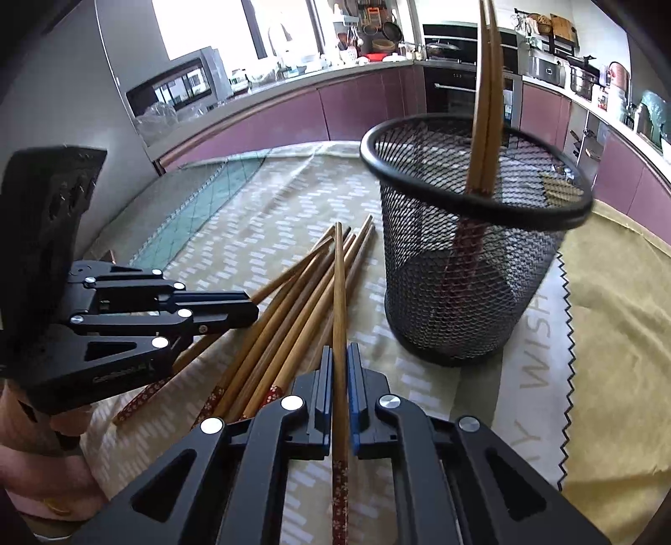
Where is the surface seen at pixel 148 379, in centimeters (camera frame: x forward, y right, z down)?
(8.5, -8.2, 3.9)

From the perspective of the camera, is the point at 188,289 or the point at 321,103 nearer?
the point at 188,289

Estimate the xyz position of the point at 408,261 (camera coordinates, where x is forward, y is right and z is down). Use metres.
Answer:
(0.090, 0.026, -0.010)

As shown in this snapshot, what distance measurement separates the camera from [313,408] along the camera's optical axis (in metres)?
0.079

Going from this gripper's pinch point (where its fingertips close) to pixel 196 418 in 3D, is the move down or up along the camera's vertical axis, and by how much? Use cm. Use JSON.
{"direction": "down", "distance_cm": 4.1}

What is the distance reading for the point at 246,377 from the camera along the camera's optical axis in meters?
0.135

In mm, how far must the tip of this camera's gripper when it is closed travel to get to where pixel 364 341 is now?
19

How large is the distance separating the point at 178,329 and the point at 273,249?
11.1 centimetres

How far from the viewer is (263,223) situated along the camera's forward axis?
0.752 feet

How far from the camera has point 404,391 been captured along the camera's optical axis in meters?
0.118

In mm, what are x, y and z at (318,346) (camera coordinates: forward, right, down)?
(141, -11, 31)

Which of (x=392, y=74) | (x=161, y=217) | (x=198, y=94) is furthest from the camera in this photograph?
(x=392, y=74)

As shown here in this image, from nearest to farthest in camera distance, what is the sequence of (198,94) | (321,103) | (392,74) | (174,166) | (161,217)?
(161,217)
(174,166)
(198,94)
(321,103)
(392,74)

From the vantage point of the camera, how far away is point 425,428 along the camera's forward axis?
2.50 inches

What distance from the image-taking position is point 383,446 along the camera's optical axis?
2.59 inches

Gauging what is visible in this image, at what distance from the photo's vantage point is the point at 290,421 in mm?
72

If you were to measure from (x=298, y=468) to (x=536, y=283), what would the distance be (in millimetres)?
131

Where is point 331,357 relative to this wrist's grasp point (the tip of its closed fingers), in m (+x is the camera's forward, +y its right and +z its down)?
(-0.019, -0.004, -0.007)

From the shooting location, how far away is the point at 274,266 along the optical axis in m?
0.191

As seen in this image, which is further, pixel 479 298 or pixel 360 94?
pixel 360 94

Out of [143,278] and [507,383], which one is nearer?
[507,383]

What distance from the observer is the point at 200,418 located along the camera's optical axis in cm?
11.9

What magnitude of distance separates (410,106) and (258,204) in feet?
7.255

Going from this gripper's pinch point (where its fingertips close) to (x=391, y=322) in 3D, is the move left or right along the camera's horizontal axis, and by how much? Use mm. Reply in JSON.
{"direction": "right", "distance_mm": 29}

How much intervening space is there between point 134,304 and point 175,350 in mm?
56

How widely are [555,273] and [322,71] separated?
1.211m

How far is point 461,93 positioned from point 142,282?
2.328m
